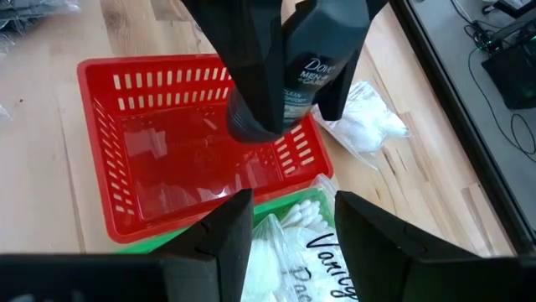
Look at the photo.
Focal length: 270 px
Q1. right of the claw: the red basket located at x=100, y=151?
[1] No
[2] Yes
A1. 1

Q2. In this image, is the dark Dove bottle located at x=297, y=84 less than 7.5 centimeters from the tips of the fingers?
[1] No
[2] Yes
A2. 2

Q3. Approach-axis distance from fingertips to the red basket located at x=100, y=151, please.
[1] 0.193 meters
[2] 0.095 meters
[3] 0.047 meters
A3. 3

